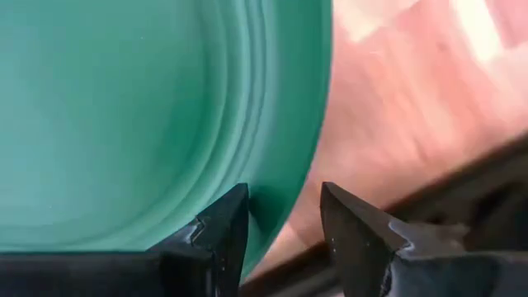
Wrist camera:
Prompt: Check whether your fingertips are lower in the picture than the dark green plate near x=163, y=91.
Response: yes

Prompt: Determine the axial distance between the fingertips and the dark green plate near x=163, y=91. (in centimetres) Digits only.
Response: 3.3

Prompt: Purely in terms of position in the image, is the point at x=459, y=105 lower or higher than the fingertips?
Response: higher

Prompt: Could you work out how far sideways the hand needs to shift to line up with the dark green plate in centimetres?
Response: left by 5.8

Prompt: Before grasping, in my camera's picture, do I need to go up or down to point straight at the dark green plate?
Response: up

